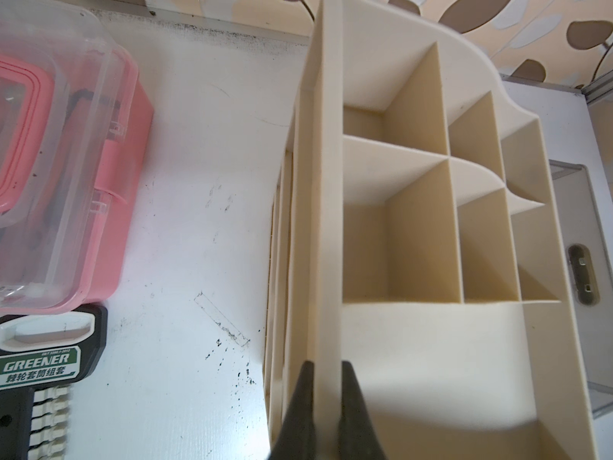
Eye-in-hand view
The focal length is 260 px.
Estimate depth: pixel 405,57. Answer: 0.15 metres
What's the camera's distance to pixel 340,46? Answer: 0.09 metres
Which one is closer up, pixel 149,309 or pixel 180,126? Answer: pixel 149,309
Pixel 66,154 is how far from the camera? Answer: 0.24 metres
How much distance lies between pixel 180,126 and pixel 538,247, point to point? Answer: 0.42 metres
